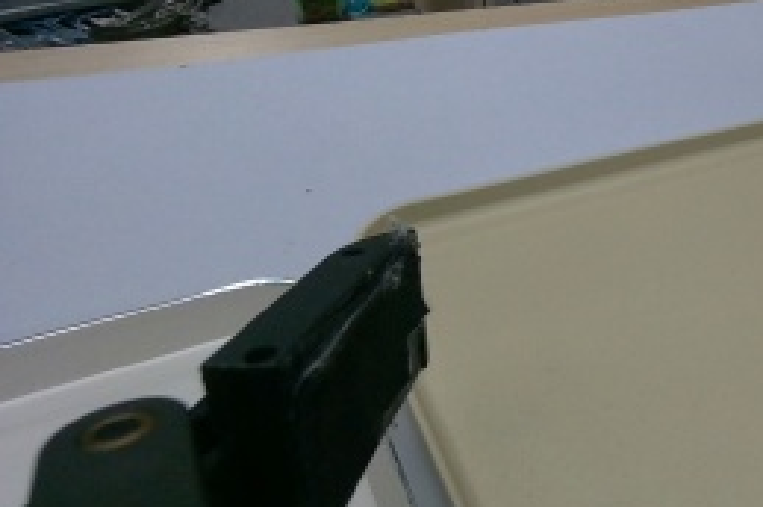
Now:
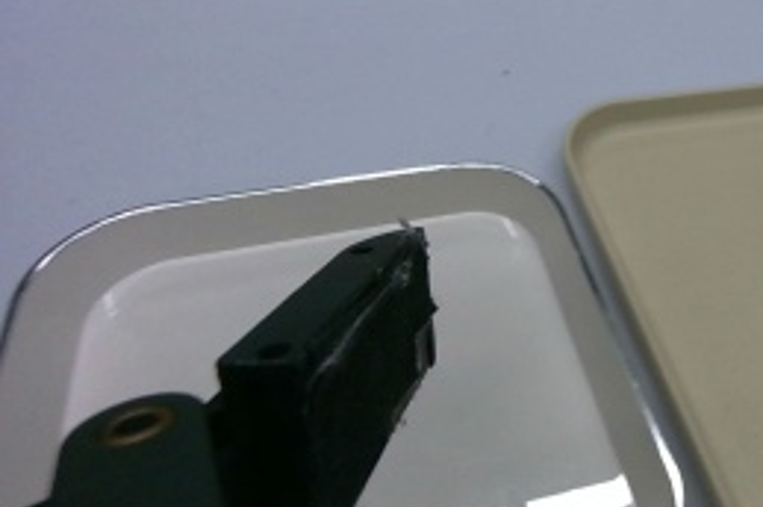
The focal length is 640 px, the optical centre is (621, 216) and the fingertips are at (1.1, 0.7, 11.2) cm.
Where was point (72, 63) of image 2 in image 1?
out of view
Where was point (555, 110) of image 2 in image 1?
[355, 219]
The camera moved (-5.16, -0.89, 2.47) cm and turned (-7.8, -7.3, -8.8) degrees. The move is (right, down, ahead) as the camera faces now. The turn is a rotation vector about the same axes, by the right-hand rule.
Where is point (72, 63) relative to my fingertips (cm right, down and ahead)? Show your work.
Same point in image 1: out of view, so can't triangulate
Depth ≈ 24.5 cm
Right of the camera ≈ -21.3 cm
Down from the camera ≈ -5.9 cm
From the fingertips = (right, down, depth) - fingertips = (-21.3, -5.9, 24.5) - (1.1, 0.7, 11.2) = (-22.4, -6.6, 13.3) cm
Between the fingers? no
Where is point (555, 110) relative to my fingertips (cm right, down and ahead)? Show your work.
Same point in image 1: (355, 219)
Lens distortion: small
Corrected for the turn = (355, 219) rotated by (7.8, 7.3, 8.8) degrees = (453, 100)
Disparity in x = 453 - 555 = -102 px
Pixels from centre = 453 - 621 = -168 px
Depth = (focal length * move right - pixels from centre * move ahead) / disparity = (640 * (-5.16) - (-168) * 2.47) / (-102) = (-3302.4 - (-414.96)) / (-102) = -2887.44 / (-102) = 28.3 cm
Right of the camera = (x - centre x) * depth / focal length = (555 - 621) * 28.3 / 640 = -2.9 cm
Down from the camera = (y - centre y) * depth / focal length = (110 - 216) * 28.3 / 640 = -4.7 cm
From the fingertips = (right, down, depth) - fingertips = (-2.9, -4.7, 28.3) - (1.1, 0.7, 11.2) = (-4.0, -5.4, 17.1) cm
Between the fingers? no
